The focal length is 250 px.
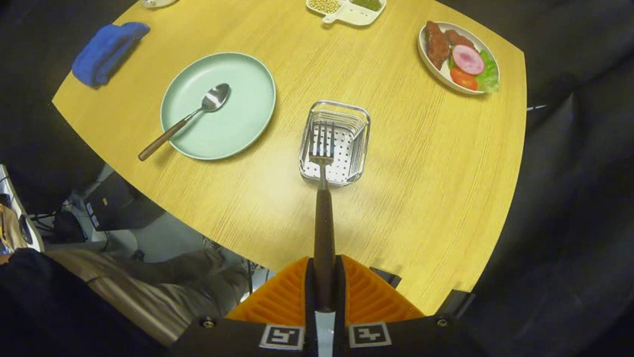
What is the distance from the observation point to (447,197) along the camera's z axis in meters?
0.300

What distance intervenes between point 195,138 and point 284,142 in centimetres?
12.2

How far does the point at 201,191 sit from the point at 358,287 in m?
0.253

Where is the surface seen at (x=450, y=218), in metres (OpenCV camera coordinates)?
(0.180, 0.065, 0.300)

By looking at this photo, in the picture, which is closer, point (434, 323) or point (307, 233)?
point (434, 323)

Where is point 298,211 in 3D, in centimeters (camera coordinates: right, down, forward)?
(-2.3, 4.7, 30.2)

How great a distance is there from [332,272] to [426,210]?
21.3 cm

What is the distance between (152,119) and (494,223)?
54.8cm

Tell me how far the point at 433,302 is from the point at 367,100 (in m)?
0.358

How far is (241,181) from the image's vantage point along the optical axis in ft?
0.986

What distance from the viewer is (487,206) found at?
0.302 meters

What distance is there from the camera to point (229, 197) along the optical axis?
0.298 metres

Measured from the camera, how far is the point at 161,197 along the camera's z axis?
289 mm

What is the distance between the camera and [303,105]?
315 mm

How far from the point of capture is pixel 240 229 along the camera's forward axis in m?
0.299

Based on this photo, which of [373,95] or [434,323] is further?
[373,95]

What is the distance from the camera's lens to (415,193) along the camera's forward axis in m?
0.301

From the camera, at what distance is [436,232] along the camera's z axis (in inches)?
11.85

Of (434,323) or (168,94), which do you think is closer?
(434,323)

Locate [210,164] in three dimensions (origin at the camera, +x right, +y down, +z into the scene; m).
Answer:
(-0.137, -0.019, 0.301)
